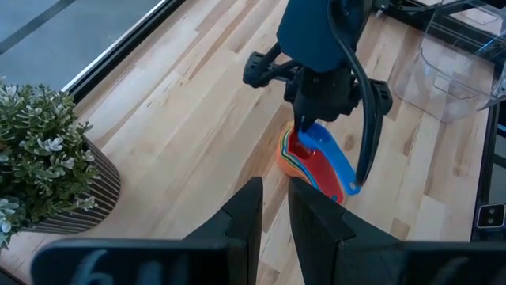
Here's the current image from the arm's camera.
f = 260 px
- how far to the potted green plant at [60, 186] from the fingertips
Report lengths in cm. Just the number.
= 25.1
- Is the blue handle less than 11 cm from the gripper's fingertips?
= no
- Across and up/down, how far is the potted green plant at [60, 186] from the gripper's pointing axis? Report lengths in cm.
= left: 20.5, then down: 7.0
